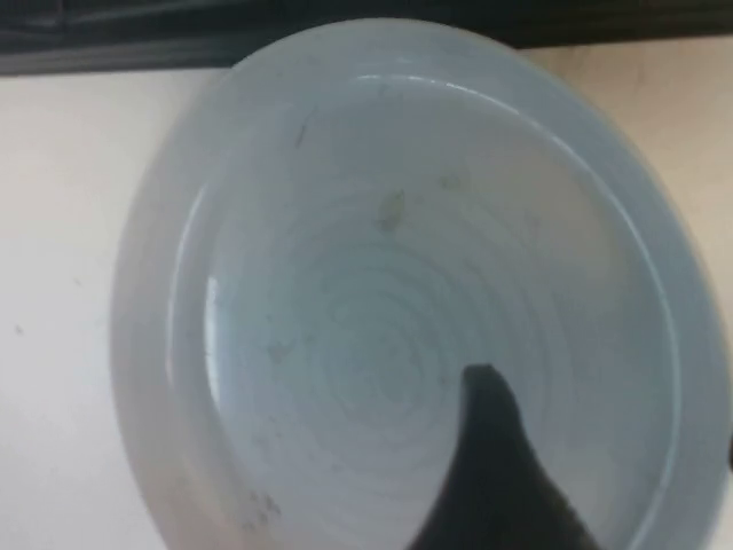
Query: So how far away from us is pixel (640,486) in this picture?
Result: 17.9 centimetres.
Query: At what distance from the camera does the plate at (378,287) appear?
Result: 21.5 centimetres.
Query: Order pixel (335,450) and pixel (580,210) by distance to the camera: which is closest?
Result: Pixel (580,210).
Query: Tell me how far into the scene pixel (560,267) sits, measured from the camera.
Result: 18.5 centimetres.
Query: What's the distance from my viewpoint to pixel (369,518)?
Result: 22.3 centimetres.
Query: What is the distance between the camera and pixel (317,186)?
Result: 22.4 centimetres.
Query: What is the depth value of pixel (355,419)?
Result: 22.3 centimetres.
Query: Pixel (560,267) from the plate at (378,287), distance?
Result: 5.6 centimetres.
